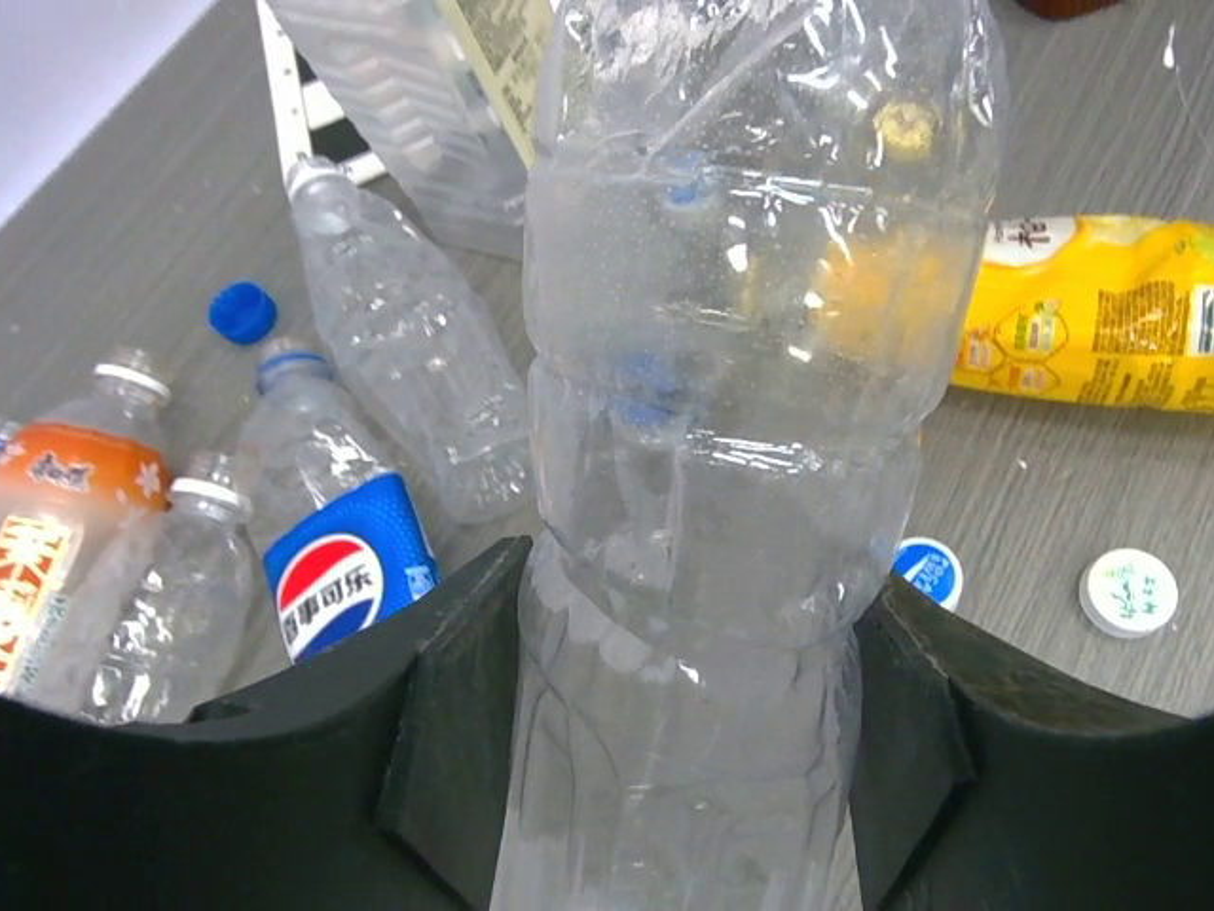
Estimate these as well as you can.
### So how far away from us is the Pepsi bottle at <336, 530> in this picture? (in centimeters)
30.9

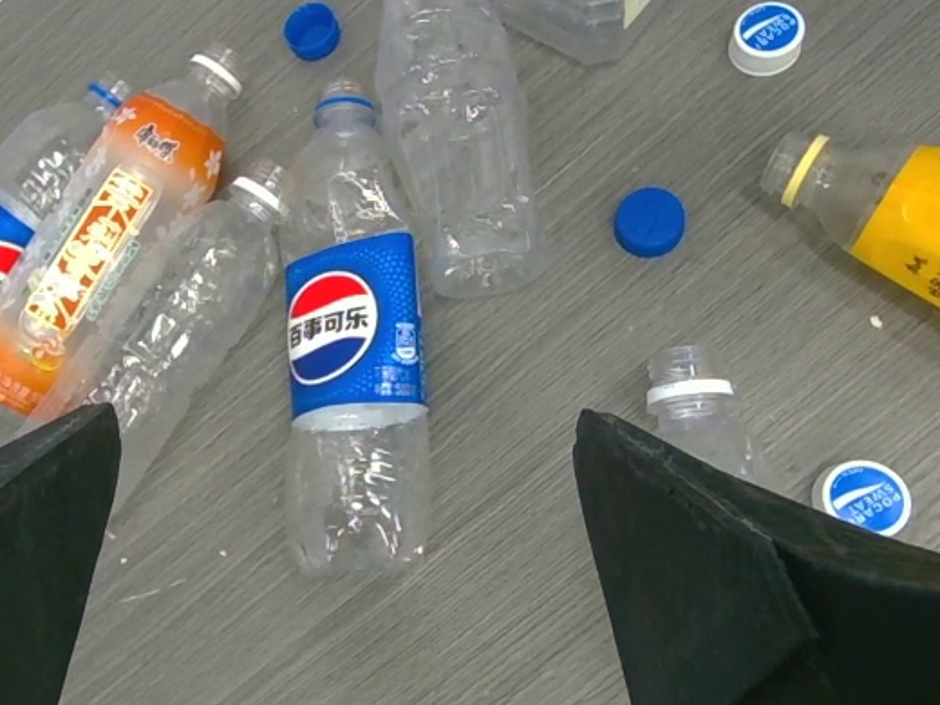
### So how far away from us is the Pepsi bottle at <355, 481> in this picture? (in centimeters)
31.7

